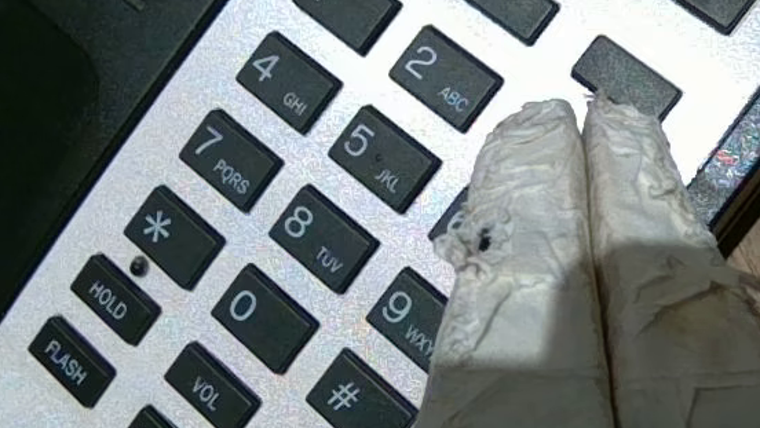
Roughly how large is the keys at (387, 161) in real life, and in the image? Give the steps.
True size ≈ 1.5 cm
Edges: (346, 128), (422, 189)
Apparent size = √((422 - 346)² + (189 - 128)²) = 97 px
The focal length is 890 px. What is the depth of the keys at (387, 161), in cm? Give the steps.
Distance = focal length × true size / apparent size = 890 × 1.5 / 97 = 13.8 cm
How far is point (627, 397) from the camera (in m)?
0.079
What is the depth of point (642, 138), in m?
0.107
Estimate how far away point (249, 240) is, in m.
0.140
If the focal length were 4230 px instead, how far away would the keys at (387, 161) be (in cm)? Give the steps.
Distance = focal length × true size / apparent size = 4230 × 1.5 / 97 = 65.4 cm
